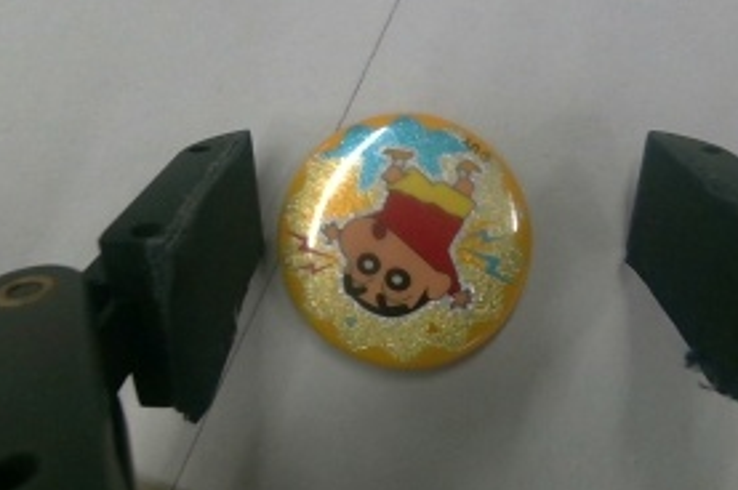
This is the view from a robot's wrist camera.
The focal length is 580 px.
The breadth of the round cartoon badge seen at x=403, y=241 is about 1.7 in.
